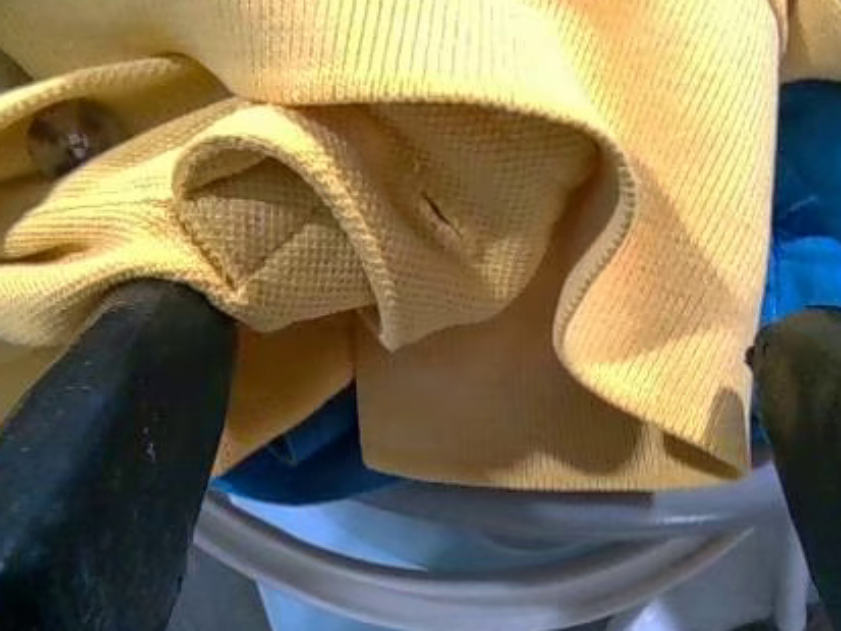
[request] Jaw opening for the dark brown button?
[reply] The dark brown button is approximately 1.1 cm in width.
